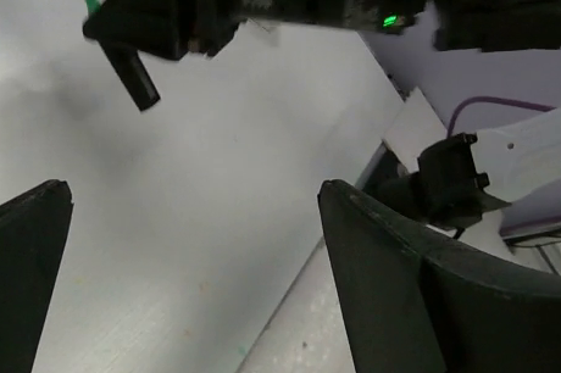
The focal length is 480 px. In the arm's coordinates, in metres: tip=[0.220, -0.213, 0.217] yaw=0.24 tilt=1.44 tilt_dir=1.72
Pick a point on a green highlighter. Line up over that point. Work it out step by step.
Green highlighter: at (126, 61)
Spot straight below the gripper: (4, 297)
Error right in the picture ≈ 0.031 m
Error up in the picture ≈ 0.154 m
Picture right, in the arm's axes = (cos(yaw), sin(yaw)) = (cos(0.24), sin(0.24)) = (0.971, 0.238)
Picture up, in the arm's axes = (-sin(yaw), cos(yaw)) = (-0.238, 0.971)
Move = error right · picture right + error up · picture up = 0.031 · (0.971, 0.238) + 0.154 · (-0.238, 0.971) = (-0.007, 0.157) m
New position = tip + move = (0.220, -0.213) + (-0.007, 0.157) = (0.213, -0.056) m
Distance to move = √((-0.007)² + 0.157²) = 0.157 m
Lined up before moving (within 0.02 m)? 0.157 ≥ 0.02, so no
